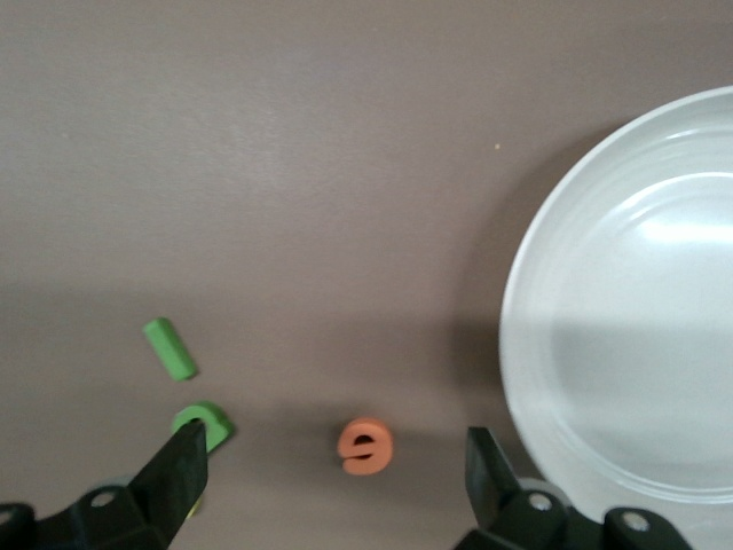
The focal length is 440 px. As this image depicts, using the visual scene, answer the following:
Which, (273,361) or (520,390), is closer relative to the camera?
(520,390)

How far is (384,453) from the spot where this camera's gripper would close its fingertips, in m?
0.06

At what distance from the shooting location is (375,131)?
0.676 ft

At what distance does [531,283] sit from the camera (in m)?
0.19

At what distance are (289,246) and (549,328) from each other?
0.12 metres

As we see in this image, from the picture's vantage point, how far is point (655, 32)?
19.5 cm

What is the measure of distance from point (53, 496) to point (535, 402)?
9.79 inches

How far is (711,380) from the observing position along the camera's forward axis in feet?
0.65

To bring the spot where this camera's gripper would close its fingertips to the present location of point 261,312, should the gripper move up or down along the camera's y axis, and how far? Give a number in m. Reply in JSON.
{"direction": "up", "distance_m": 0.043}

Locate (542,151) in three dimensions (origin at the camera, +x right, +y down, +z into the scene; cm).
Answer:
(7.9, -5.7, 20.1)

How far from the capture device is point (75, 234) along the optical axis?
0.721ft

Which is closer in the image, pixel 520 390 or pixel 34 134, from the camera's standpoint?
pixel 520 390

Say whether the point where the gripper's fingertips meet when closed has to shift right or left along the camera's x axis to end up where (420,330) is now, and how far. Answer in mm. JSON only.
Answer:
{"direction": "right", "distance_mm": 35}

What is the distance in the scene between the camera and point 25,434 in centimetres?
22.9

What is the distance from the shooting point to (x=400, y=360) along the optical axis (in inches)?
8.36

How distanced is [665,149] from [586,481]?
14.9 cm

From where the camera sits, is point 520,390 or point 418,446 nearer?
point 520,390

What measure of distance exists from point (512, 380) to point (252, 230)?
0.14 m

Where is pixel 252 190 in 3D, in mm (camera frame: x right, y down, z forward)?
(-56, -41, 212)

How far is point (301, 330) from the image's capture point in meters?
0.21

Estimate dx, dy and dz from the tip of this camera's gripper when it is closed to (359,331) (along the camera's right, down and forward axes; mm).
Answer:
(6, -33, 49)

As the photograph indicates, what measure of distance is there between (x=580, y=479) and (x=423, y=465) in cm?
7.0

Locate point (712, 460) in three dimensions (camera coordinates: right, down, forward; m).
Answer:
(0.156, 0.083, 0.200)

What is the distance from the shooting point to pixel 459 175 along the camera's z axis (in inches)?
8.04

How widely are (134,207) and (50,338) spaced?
81 millimetres
